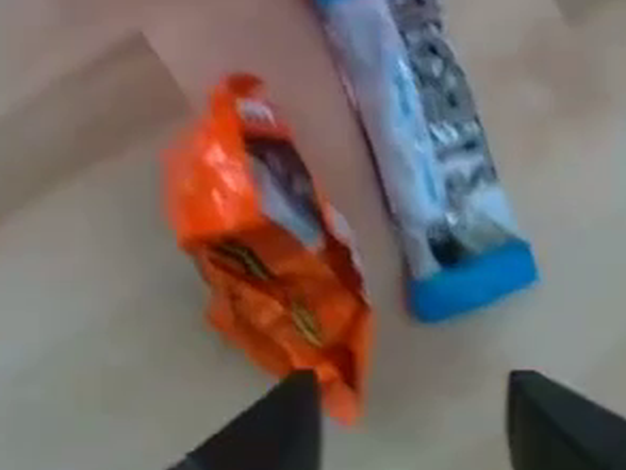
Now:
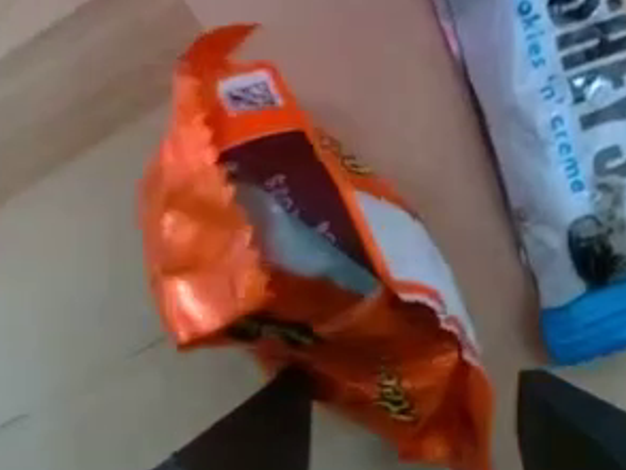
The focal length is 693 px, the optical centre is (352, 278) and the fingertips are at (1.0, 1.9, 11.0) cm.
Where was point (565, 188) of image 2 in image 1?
[426, 200]
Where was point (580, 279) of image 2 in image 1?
[437, 261]
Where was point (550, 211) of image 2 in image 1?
[416, 216]
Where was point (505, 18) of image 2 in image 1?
[386, 84]
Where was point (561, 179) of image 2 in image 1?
[423, 194]
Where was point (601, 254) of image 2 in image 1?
[449, 243]
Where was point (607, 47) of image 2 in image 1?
[454, 107]
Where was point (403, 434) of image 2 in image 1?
[309, 356]
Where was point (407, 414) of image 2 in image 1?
[318, 340]
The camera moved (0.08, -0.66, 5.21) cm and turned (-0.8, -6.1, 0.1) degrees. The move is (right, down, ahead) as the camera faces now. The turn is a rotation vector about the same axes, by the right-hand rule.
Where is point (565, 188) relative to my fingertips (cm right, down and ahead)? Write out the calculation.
Same point in image 1: (426, 200)
Lens distortion: small
With the camera's turn undone = (426, 200) rotated by (0.8, 6.1, -0.1) degrees = (502, 189)
Shift in x = 502 - 565 = -63 px
Pixels from centre = 502 - 352 = 150 px
Depth = (focal length · move right - pixels from centre · move ahead) / shift = (693 · 0.08 - 150 · 5.21) / (-63) = (55.44 - 781.5) / (-63) = -726.06 / (-63) = 11.5 cm
Right of the camera = (x - centre x) · depth / focal length = (565 - 352) · 11.5 / 693 = 3.5 cm
Down from the camera = (y - centre y) · depth / focal length = (188 - 278) · 11.5 / 693 = -1.5 cm
From the fingertips = (right, down, depth) - fingertips = (3.5, -1.5, 11.5) - (1.0, 1.9, 11.0) = (2.5, -3.4, 0.5) cm
Would closing now pinch that exact spot? no
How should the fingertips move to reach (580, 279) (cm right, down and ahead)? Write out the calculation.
Same point in image 1: (437, 261)
Lens distortion: small
With the camera's turn undone = (437, 261) rotated by (0.8, 6.1, -0.1) degrees = (513, 251)
Shift in x = 513 - 580 = -67 px
Pixels from centre = 513 - 352 = 161 px
Depth = (focal length · move right - pixels from centre · move ahead) / shift = (693 · 0.08 - 161 · 5.21) / (-67) = (55.44 - 838.81) / (-67) = -783.37 / (-67) = 11.7 cm
Right of the camera = (x - centre x) · depth / focal length = (580 - 352) · 11.7 / 693 = 3.8 cm
Down from the camera = (y - centre y) · depth / focal length = (279 - 278) · 11.7 / 693 = 0.0 cm
From the fingertips = (right, down, depth) - fingertips = (3.8, 0.0, 11.7) - (1.0, 1.9, 11.0) = (2.8, -1.9, 0.7) cm
Would closing now pinch that exact spot? maybe
